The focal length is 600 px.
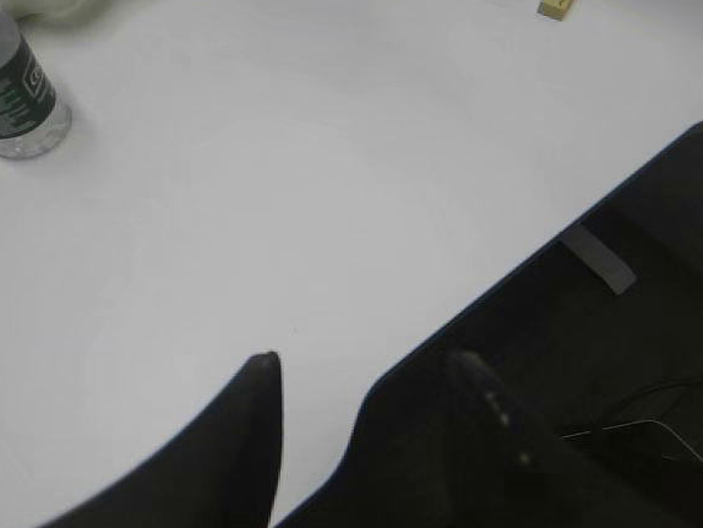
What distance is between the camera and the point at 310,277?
371mm

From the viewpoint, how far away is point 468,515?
0.333 feet

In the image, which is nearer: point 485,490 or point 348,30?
point 485,490

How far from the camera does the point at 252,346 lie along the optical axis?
13.78 inches

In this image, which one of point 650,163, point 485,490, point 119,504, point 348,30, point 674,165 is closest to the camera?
point 119,504

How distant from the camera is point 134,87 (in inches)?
17.57

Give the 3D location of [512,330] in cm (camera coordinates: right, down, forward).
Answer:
(28.5, 11.6, 107.6)

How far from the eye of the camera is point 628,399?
3.326ft

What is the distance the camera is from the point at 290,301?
363 mm

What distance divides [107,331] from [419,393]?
740 millimetres

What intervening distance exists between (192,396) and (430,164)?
21.3cm

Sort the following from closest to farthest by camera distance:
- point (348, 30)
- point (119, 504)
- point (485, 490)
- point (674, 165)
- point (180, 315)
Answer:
point (119, 504) < point (485, 490) < point (180, 315) < point (348, 30) < point (674, 165)

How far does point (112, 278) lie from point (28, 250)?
0.060 metres

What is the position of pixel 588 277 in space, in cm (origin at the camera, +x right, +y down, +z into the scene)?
(43.6, 2.4, 111.9)

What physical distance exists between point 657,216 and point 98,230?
1003 mm

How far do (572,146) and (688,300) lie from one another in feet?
2.708

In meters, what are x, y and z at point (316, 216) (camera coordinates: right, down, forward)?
(-0.023, -0.031, 0.392)

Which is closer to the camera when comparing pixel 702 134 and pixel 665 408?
pixel 702 134

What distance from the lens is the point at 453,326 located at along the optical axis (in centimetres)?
36.4

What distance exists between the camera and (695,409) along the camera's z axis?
1.012 m

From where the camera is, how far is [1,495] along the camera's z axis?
1.028 feet

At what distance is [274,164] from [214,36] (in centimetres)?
14.0
